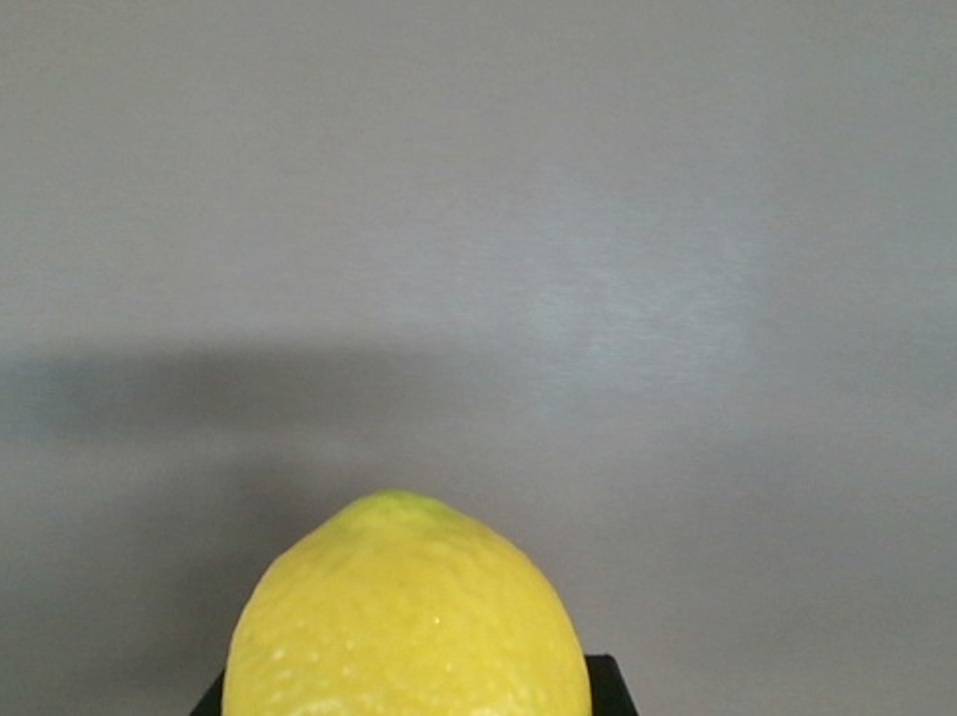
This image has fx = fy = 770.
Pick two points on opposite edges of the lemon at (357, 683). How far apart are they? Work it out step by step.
Physical size ≈ 6.0 cm
Edges: (225, 683), (586, 683)
Apparent size = 586 − 225 = 361 px
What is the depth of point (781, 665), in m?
0.288
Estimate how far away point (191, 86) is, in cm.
25.7
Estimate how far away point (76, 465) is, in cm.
26.4
